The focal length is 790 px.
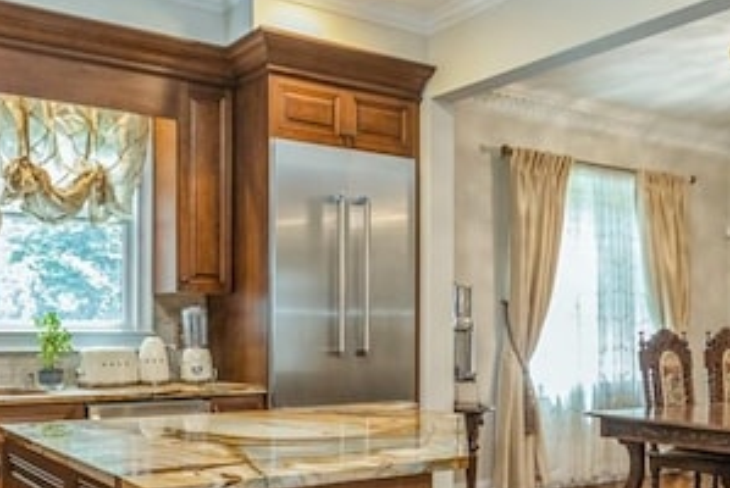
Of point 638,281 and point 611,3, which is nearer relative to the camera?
point 611,3

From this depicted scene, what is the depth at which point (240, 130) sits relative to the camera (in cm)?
419

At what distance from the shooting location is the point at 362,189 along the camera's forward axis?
4270 mm

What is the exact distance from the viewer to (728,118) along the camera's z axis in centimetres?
688

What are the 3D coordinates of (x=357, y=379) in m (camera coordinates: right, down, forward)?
(-0.05, 0.71, 4.13)

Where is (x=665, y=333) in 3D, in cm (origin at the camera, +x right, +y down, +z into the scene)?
(186, 59, 534)

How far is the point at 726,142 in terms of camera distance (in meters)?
7.43

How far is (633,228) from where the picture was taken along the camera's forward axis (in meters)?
6.69

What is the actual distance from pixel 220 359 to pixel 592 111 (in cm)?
366

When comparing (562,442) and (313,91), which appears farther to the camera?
(562,442)

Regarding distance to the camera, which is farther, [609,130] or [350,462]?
[609,130]

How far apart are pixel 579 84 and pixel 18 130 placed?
3.79 m

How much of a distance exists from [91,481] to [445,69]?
344cm

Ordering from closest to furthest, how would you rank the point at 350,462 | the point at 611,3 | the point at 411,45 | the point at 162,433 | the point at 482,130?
the point at 350,462 < the point at 162,433 < the point at 611,3 < the point at 411,45 < the point at 482,130

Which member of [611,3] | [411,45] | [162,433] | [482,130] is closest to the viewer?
[162,433]

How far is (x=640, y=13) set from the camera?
359 centimetres

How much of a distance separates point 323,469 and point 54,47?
9.36 ft

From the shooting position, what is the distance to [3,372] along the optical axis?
3.60m

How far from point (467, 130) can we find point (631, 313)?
212 centimetres

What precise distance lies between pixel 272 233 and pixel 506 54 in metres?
1.46

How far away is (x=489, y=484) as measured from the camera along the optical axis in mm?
5564

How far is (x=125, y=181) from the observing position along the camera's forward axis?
13.3 ft

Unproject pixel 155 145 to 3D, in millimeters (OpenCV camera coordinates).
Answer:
(-1131, -529, 4181)
